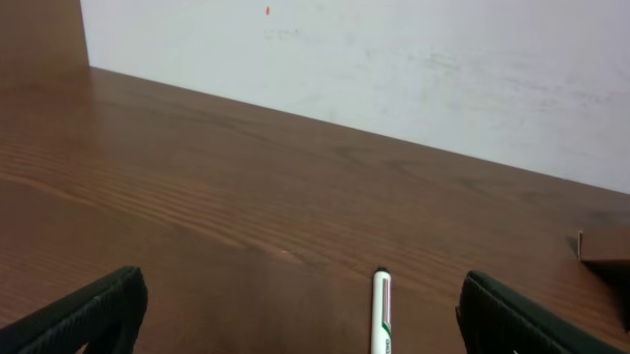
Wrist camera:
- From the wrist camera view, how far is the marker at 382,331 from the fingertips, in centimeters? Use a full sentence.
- The marker at 382,331 is located 19.8 cm from the end effector's fingertips.
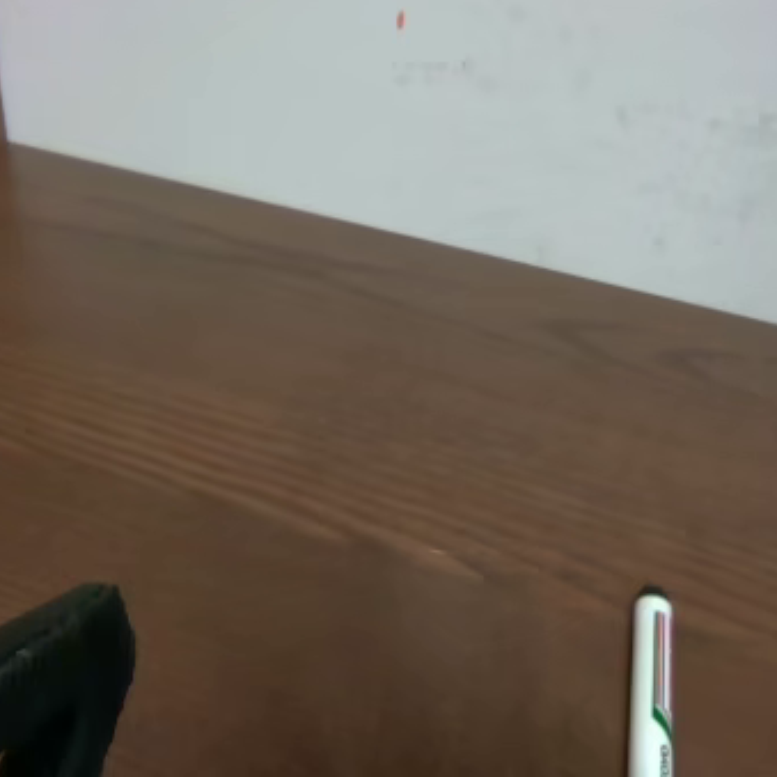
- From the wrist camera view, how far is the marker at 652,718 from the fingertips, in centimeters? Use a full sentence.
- The marker at 652,718 is located 20.1 cm from the end effector's fingertips.
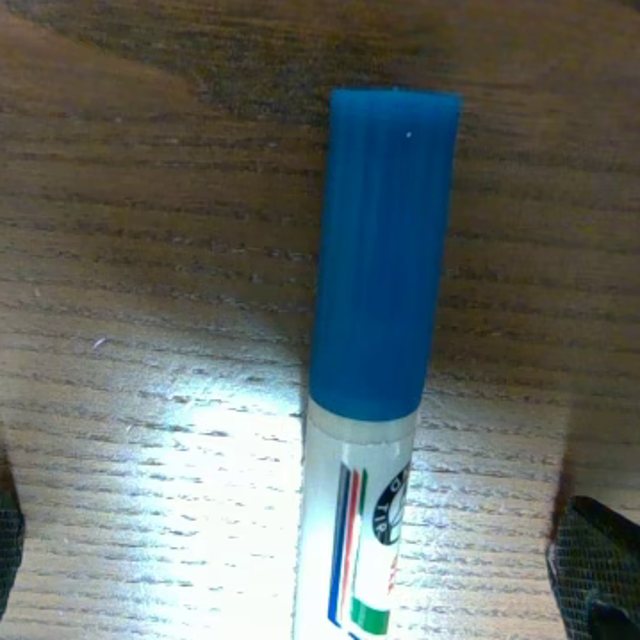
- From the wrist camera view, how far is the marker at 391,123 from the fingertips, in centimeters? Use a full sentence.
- The marker at 391,123 is located 6.6 cm from the end effector's fingertips.
